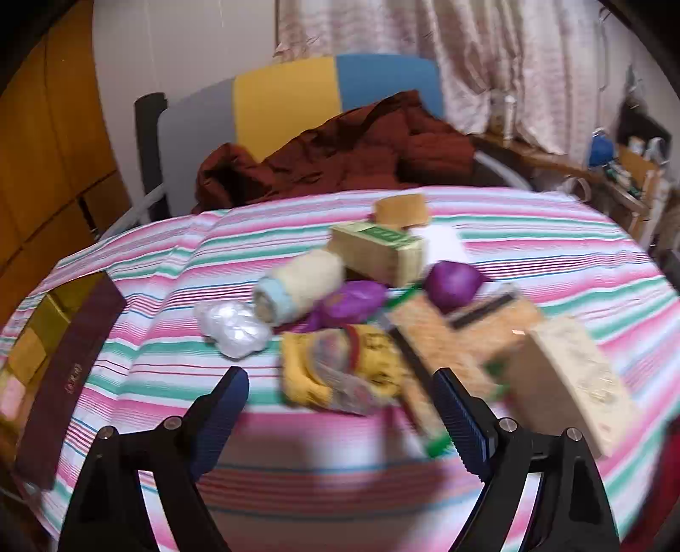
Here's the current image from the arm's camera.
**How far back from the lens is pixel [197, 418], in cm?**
7.2 cm

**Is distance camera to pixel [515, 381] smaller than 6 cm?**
no

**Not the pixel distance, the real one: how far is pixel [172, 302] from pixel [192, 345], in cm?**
8.0 cm

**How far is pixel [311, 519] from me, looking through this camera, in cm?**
10.6 cm

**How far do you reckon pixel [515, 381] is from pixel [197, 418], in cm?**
18.1 cm

